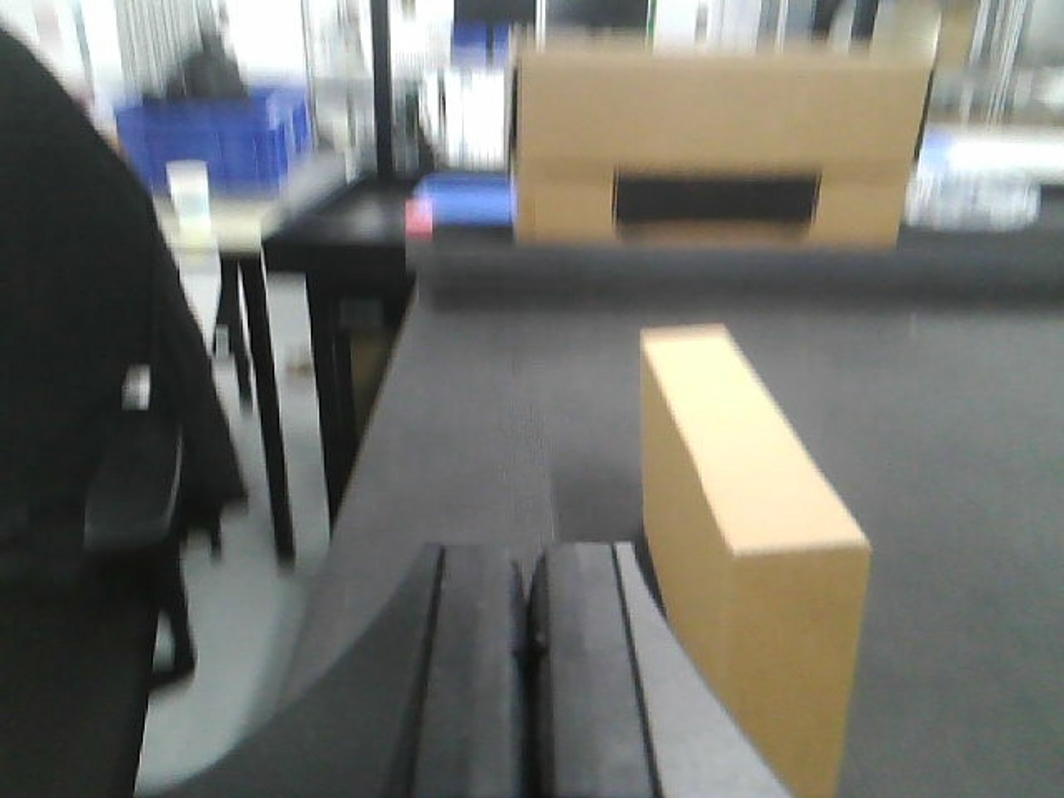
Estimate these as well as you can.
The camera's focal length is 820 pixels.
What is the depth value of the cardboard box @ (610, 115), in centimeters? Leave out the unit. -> 96.4
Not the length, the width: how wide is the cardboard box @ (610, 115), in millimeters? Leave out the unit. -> 214
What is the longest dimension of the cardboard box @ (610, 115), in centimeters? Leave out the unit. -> 47.6
